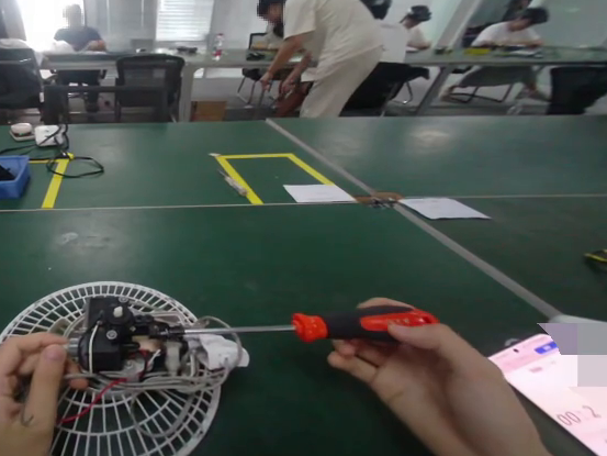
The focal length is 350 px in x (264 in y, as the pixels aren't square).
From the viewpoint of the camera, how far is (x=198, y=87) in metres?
5.037

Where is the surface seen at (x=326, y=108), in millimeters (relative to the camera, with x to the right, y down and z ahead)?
(137, -940, 2281)

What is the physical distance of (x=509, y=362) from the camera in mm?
471

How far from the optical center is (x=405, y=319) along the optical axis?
33.4cm

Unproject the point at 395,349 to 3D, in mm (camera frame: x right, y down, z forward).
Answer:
(61, 127, 364)

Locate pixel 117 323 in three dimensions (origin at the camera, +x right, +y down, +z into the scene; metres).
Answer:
(-0.126, 0.097, 0.238)

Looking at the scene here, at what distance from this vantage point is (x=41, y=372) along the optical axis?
0.698 ft

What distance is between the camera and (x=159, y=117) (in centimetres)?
106.5

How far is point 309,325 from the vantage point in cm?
30.7

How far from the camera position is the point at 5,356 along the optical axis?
0.200 metres

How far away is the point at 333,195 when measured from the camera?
75.4 centimetres

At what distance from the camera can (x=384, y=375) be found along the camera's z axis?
357 millimetres
